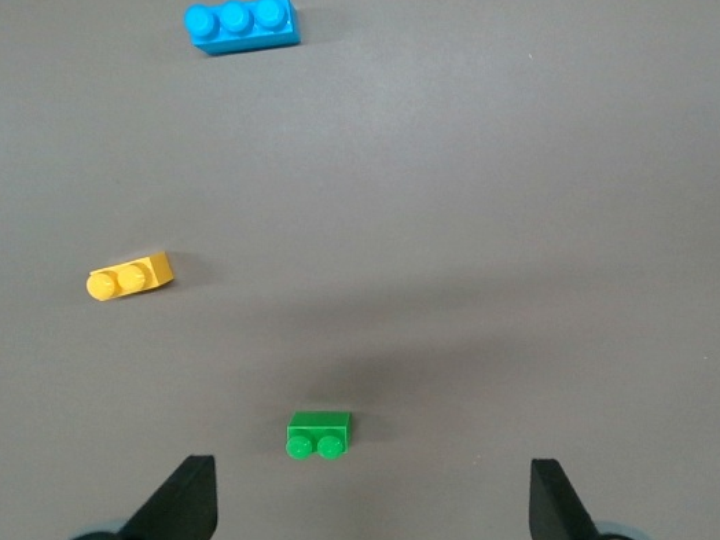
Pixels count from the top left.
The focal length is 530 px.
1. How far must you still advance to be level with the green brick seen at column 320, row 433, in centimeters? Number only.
38.0
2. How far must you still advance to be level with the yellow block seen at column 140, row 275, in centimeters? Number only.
35.3
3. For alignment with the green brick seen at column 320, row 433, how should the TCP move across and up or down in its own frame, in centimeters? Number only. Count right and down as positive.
-8.3, 14.4
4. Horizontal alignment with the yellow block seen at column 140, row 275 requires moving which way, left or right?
left
